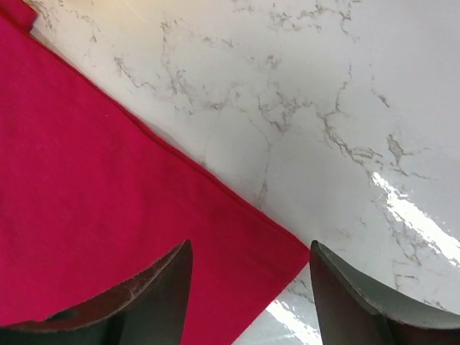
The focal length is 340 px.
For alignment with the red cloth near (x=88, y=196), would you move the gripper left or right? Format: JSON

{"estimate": "left"}

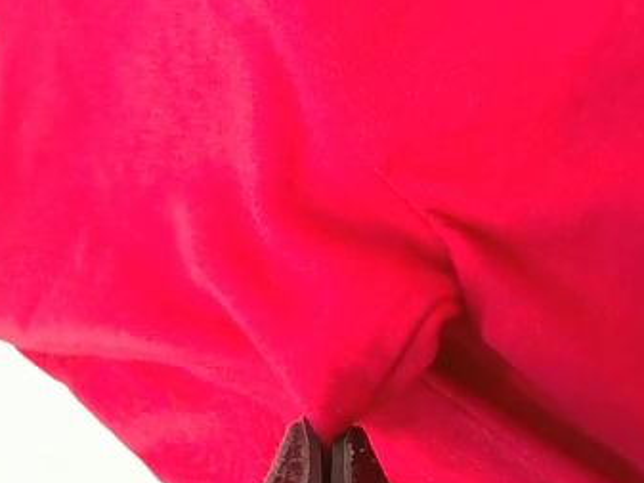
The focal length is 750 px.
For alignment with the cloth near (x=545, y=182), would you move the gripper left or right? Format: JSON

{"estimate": "right"}

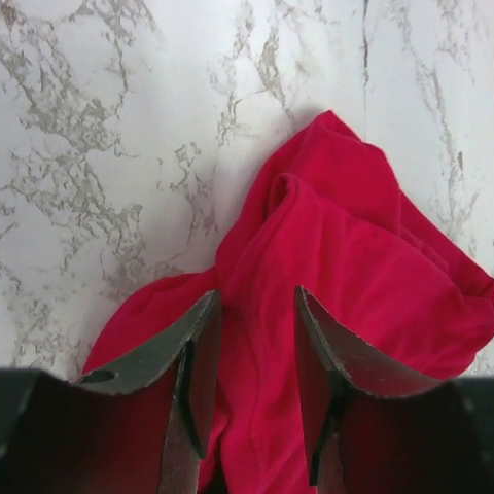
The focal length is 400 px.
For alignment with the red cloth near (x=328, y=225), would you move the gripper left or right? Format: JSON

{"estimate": "right"}

